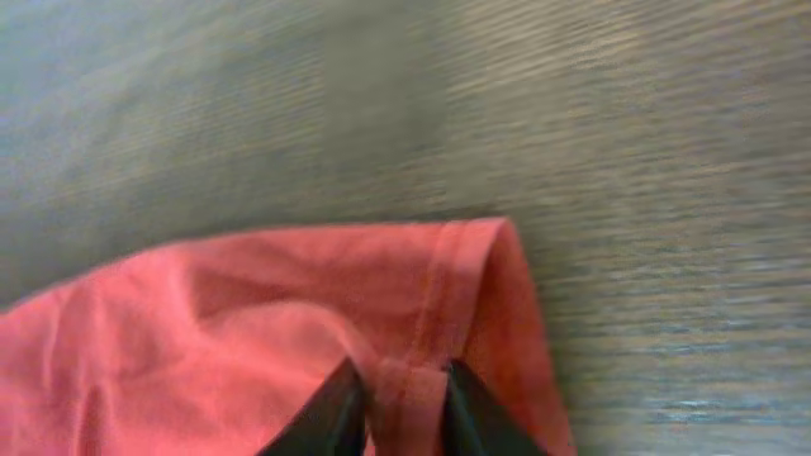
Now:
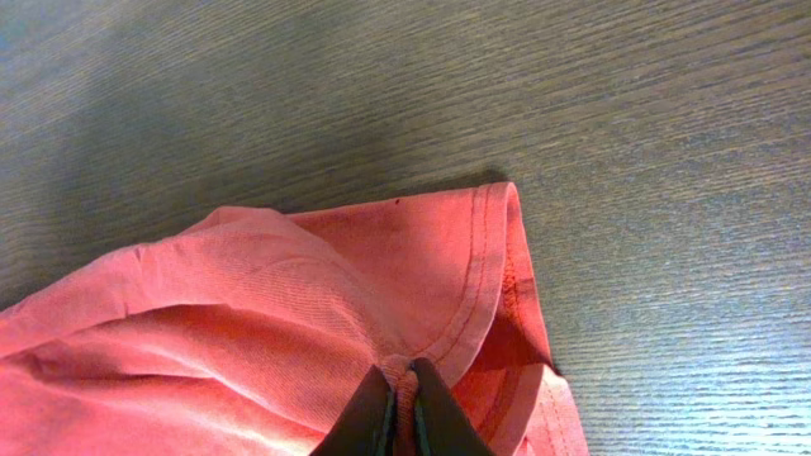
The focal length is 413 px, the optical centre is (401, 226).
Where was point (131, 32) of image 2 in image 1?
[56, 130]
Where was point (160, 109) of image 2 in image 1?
[59, 243]
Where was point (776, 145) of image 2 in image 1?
out of view
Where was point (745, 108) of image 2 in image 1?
out of view
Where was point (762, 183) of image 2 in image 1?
out of view
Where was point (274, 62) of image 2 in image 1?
[222, 210]
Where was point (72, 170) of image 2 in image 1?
out of view
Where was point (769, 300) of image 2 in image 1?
out of view
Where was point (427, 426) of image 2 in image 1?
on the gripper
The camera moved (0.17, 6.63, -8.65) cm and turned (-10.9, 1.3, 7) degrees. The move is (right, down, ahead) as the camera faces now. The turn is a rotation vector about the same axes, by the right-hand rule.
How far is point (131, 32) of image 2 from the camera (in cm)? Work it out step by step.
Same point in image 1: (56, 130)
Lens distortion: small
Without the rotation = (56, 130) rotated by (10.9, -1.3, -7) degrees = (5, 88)
Parallax in x = 5 - 131 = -126 px
Pixels from centre = 5 - 401 = -396 px
Depth = (focal length × move right - pixels from centre × move ahead) / parallax = (413 × 0.17 - (-396) × (-8.65)) / (-126) = (70.21 - 3425.4) / (-126) = -3355.19 / (-126) = 26.6 cm
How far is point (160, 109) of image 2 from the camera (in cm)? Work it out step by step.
Same point in image 1: (59, 243)
Lens distortion: small
Without the rotation = (59, 243) rotated by (10.9, -1.3, -7) degrees = (43, 207)
Parallax in x = 43 - 160 = -117 px
Pixels from centre = 43 - 401 = -358 px
Depth = (focal length × move right - pixels from centre × move ahead) / parallax = (413 × 0.17 - (-358) × (-8.65)) / (-117) = (70.21 - 3096.7) / (-117) = -3026.49 / (-117) = 25.9 cm
